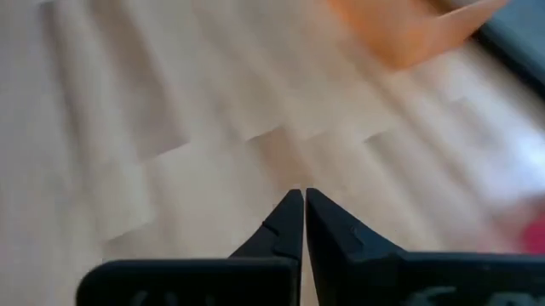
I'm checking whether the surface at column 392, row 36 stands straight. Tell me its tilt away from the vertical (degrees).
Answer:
Approx. 9 deg
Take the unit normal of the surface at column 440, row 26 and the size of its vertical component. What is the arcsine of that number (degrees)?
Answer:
Approx. 7 deg
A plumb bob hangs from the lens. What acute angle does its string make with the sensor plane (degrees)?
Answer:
Approx. 63 deg
